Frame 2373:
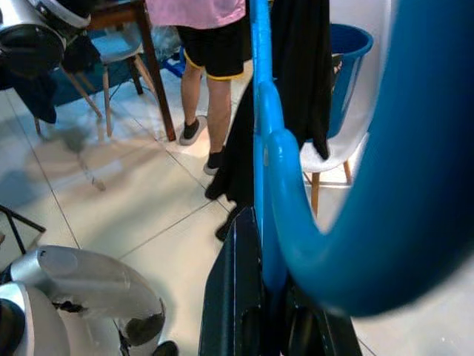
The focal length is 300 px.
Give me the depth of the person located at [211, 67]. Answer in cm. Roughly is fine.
Around 98 cm
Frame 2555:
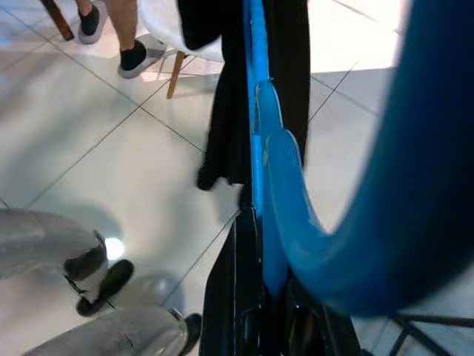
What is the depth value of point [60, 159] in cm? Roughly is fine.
Around 97 cm
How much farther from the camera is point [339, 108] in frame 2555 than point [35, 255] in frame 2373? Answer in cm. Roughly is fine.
61 cm
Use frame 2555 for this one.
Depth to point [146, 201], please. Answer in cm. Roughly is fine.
Around 91 cm
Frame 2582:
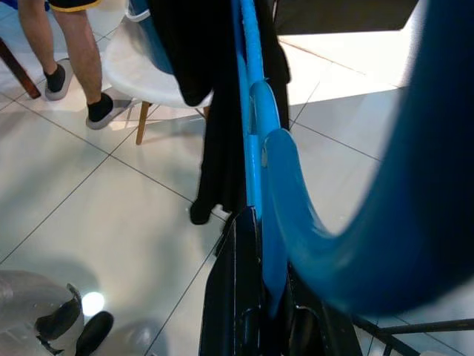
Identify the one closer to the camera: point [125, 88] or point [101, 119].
Point [125, 88]
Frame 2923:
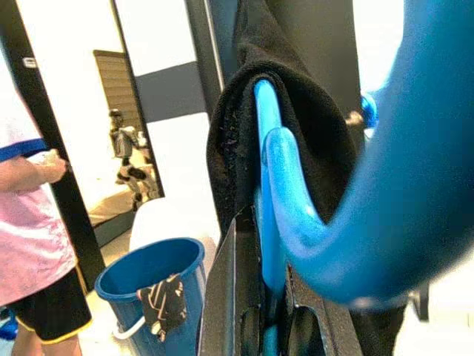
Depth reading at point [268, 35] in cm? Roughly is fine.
Around 14 cm
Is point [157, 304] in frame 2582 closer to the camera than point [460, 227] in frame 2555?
No
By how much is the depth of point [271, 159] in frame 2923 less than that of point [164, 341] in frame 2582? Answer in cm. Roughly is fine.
73 cm
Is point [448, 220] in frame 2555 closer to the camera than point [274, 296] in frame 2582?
Yes
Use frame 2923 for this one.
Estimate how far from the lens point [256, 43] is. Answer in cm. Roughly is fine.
Around 13 cm
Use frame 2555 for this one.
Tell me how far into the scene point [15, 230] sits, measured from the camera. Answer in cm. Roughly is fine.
Around 39 cm
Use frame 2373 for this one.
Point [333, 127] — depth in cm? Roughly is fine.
Around 86 cm
